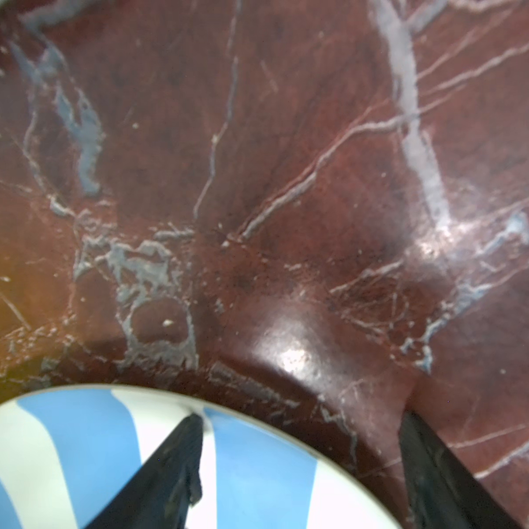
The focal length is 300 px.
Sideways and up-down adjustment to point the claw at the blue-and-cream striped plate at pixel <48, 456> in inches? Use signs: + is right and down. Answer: [-3.8, 1.1]
